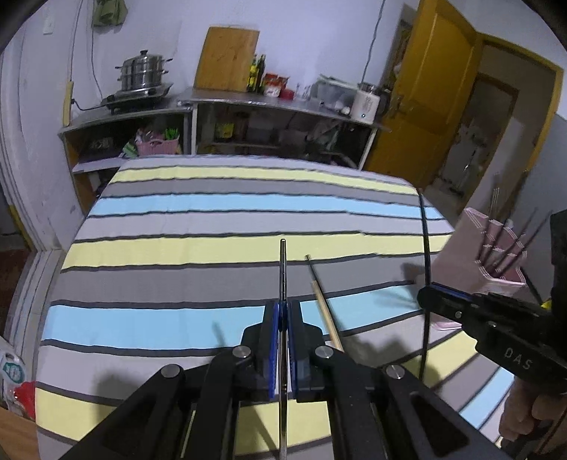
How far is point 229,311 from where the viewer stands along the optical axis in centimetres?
22.0

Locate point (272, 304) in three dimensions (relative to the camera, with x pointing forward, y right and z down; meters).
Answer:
(0.111, -0.005, 0.037)

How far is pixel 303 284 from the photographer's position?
0.265 meters

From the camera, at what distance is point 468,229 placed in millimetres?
218

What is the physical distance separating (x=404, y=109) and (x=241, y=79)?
105.8 centimetres

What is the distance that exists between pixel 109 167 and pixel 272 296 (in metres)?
1.207

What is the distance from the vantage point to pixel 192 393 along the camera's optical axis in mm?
59

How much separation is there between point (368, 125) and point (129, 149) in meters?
1.289

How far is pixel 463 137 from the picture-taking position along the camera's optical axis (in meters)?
2.567

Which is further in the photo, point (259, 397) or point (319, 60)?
point (319, 60)

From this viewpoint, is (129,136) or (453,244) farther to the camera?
(129,136)

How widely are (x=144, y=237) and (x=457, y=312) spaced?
13.52 inches

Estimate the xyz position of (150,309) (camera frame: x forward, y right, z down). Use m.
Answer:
(0.197, -0.137, 0.080)

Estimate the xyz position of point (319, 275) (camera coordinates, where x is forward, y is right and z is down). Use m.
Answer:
(0.279, 0.045, 0.057)

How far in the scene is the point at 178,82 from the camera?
3.640ft

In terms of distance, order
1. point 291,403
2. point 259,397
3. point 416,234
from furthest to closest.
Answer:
point 416,234
point 291,403
point 259,397

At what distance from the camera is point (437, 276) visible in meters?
0.266

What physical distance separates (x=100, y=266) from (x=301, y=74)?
1.564m

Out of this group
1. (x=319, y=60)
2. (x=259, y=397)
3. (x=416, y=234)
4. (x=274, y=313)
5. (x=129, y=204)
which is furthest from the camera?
(x=319, y=60)

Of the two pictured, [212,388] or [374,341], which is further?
[374,341]

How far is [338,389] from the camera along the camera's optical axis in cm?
5.7

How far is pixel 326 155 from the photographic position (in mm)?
1521

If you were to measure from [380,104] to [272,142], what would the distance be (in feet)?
2.416
